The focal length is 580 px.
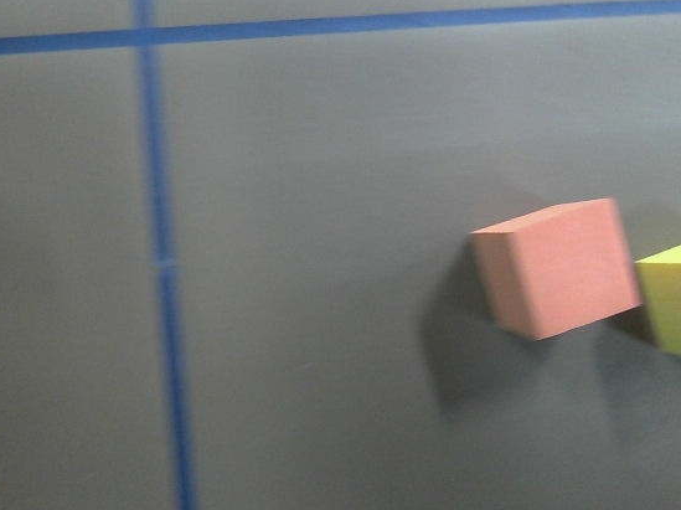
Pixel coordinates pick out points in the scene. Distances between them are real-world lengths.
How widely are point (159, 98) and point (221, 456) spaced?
21.4cm

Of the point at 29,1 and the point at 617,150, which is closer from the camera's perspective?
the point at 29,1

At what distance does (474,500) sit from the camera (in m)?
0.361

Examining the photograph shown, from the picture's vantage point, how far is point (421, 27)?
1.185 feet

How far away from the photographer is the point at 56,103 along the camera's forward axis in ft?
1.093

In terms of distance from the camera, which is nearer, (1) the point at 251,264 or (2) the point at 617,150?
(1) the point at 251,264

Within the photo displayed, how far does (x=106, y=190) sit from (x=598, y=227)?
0.910 feet

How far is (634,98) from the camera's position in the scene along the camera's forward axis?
37.8cm

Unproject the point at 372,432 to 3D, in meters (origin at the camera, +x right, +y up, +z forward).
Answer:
(0.020, -0.109, 0.354)

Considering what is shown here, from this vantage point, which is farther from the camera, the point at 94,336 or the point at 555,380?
the point at 555,380

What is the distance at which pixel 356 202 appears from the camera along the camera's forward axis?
0.355m

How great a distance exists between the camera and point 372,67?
35.7 cm

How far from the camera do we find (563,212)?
1.014 feet

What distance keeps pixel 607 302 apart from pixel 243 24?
263mm

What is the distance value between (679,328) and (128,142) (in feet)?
1.154

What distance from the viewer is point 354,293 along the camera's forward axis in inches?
13.93

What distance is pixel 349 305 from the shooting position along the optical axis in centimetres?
35.3

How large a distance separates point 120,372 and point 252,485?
10.2cm

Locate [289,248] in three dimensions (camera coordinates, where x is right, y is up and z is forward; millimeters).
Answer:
(-31, 4, 349)

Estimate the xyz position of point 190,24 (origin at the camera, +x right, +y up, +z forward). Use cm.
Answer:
(-8.9, 13.7, 34.4)

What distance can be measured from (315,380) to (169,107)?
18.4 centimetres
